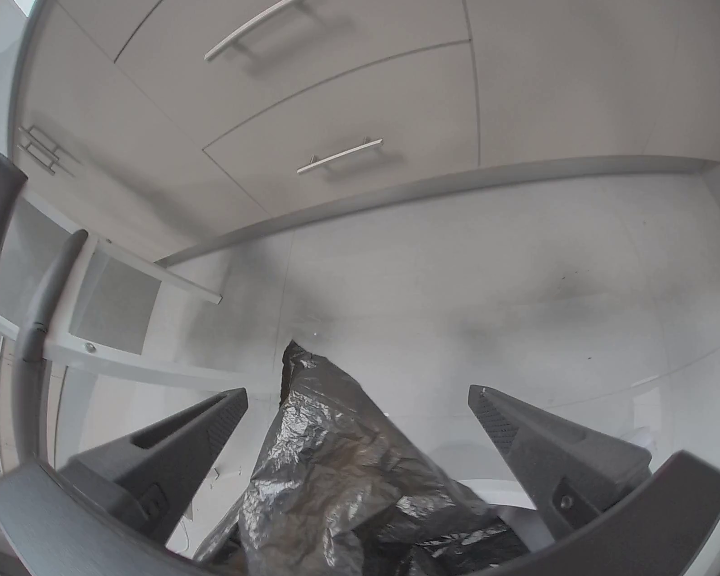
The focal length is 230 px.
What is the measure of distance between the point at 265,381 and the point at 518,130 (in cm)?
61.8

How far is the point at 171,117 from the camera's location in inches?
9.98

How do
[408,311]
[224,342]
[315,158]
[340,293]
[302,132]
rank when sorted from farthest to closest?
[224,342], [340,293], [408,311], [315,158], [302,132]

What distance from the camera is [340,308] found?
49.4 centimetres

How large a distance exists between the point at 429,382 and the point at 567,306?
0.28 m

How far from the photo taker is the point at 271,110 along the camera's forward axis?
10.79 inches

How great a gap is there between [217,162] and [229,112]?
0.12 metres

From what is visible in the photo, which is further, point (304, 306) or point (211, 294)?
point (211, 294)

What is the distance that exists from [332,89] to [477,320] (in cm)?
42.5

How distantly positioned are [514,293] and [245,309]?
2.069ft

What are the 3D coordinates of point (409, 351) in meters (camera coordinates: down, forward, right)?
(0.114, 0.409, 0.088)

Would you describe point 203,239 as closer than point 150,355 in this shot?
Yes

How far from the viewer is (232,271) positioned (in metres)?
0.68

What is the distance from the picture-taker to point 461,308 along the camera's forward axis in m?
0.40

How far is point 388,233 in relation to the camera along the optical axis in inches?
20.48

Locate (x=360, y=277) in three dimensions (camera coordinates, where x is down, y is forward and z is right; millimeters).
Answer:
(-22, 504, 1)

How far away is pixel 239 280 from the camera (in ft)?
2.15

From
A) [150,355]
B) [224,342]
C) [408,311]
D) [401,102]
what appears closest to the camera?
[401,102]

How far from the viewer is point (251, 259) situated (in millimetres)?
668

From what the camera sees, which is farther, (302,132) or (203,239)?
(203,239)

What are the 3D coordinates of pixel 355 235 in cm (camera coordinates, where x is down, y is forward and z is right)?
(-12.5, 55.1, -1.0)

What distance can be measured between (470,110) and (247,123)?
33.8cm

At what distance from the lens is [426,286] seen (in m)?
0.44
